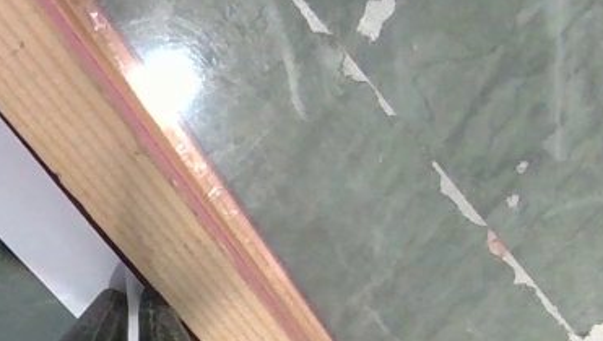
[request] Ranking point (88,294) and point (350,304) by distance from the camera, which comes out farther? Tell me briefly.
[reply] From the camera's viewpoint, the farther of point (88,294) and point (350,304) is point (350,304).
[request] Which of point (558,297) and point (36,146) is at the front, depth-wise? Tell me briefly.
[reply] Between point (558,297) and point (36,146), the one that comes first in depth is point (36,146).
[request] How far is point (527,190) from me, looking through this camera? Roughly is fine. Tell me briefly.
[reply] The depth of point (527,190) is 17 centimeters.
[request] In this picture, how far from the camera is point (416,47)? Roughly is fine. Tell me briefly.
[reply] From where the picture was taken, point (416,47) is about 14 centimeters away.
[request] i need the depth for point (303,119)
Roughly is fine. Tell me briefly.
[reply] Point (303,119) has a depth from the camera of 14 centimeters.
